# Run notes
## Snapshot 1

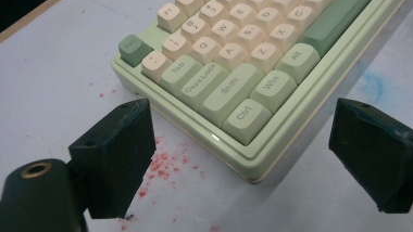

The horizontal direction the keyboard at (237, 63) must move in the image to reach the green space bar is right.
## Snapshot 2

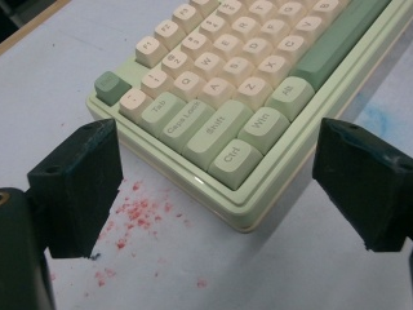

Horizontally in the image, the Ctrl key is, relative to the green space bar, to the left.
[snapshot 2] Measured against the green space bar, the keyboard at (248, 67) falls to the left in the image.
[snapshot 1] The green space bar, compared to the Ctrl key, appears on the right side in the image.
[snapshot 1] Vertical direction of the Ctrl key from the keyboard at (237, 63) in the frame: down
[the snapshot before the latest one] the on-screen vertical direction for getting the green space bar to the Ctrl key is down
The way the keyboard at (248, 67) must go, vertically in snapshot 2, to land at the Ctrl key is down.
